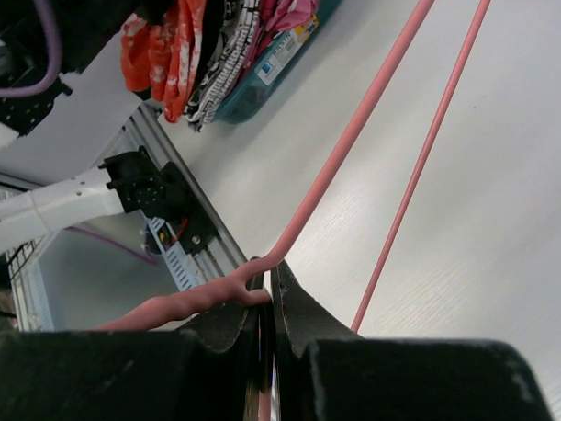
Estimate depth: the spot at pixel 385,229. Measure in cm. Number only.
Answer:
45
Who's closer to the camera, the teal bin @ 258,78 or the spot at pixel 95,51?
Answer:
spot at pixel 95,51
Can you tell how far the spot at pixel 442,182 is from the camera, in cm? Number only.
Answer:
43
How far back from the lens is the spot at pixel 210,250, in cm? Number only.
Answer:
59
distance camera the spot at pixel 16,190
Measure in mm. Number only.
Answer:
757
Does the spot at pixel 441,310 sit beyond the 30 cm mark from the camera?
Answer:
yep
